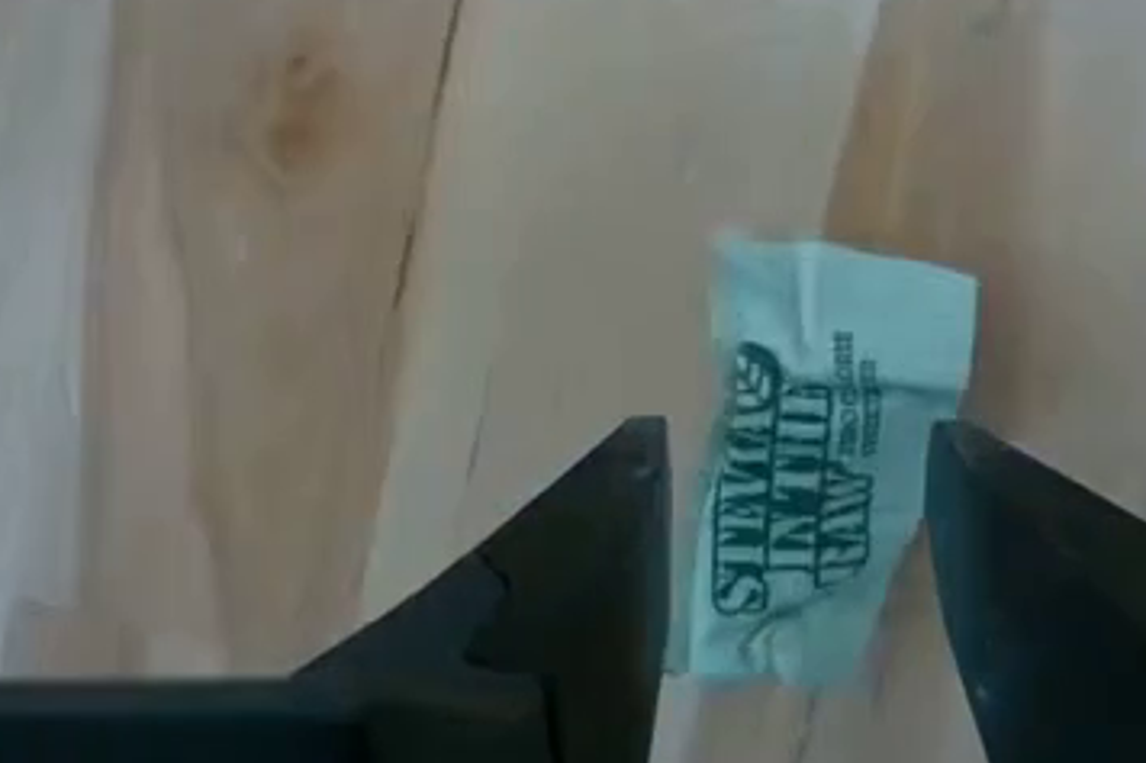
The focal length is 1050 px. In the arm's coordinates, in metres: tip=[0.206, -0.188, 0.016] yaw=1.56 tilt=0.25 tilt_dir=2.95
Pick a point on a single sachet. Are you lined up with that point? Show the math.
Single sachet: at (828, 449)
Spot straight below the gripper: (801, 458)
Offset right in the picture ~ 0.003 m
Offset up in the picture ~ 0.000 m
Picture right, in the arm's axes = (cos(yaw), sin(yaw)) = (cos(1.56), sin(1.56)) = (0.011, 1.000)
Picture up, in the arm's axes = (-sin(yaw), cos(yaw)) = (-1.000, 0.011)
Move = offset right * picture right + offset up * picture up = 0.003 * (0.011, 1.000) + 0.000 * (-1.000, 0.011) = (0.000, 0.003) m
Goal = tip + move = (0.206, -0.188) + (0.000, 0.003) = (0.206, -0.185) m
Distance to move = sqrt(0.000**2 + 0.003**2) = 0.003 m
Lined up (within 0.02 m)? 0.003 < 0.02, so yes
